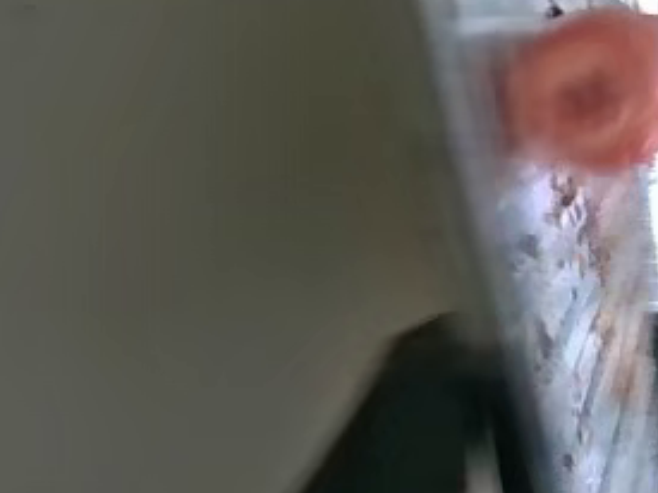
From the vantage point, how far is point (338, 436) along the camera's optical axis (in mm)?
75

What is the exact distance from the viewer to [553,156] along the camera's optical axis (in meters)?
0.094

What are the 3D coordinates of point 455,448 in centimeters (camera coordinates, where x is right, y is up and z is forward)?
(1.0, -1.6, 7.2)

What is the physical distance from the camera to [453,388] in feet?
0.244

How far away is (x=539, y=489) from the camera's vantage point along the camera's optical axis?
0.266 feet

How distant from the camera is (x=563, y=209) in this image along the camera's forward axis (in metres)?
0.099

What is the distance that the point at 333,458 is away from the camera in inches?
2.91

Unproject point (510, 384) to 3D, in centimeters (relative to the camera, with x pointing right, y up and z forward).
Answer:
(1.6, -1.2, 8.0)

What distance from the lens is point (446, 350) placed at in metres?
0.078

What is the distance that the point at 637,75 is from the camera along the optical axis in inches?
3.77

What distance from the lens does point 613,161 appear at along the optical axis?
97mm
